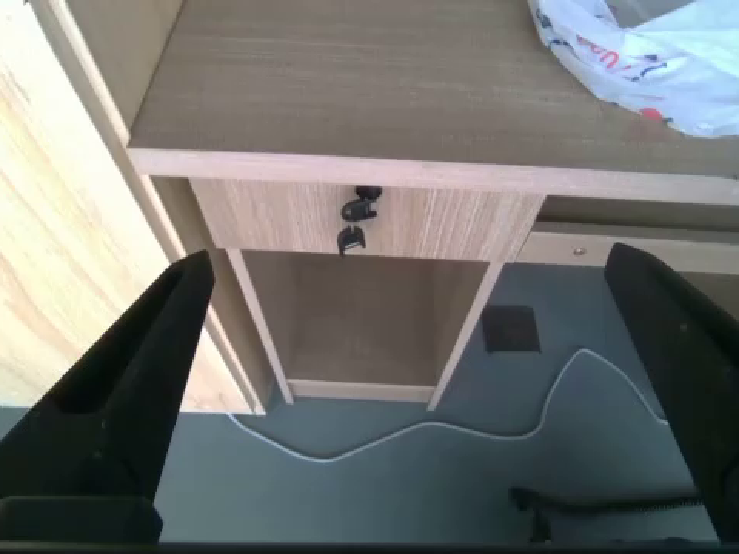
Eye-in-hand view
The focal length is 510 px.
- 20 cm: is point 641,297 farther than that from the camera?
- No.
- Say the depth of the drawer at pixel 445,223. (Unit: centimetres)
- Approximately 46.8 cm.
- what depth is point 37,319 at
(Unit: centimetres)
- Approximately 57.6 cm.
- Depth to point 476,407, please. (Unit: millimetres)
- Approximately 1036 mm.
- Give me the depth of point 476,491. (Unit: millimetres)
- Approximately 948 mm.
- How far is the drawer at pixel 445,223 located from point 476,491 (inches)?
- Approximately 26.6 in.
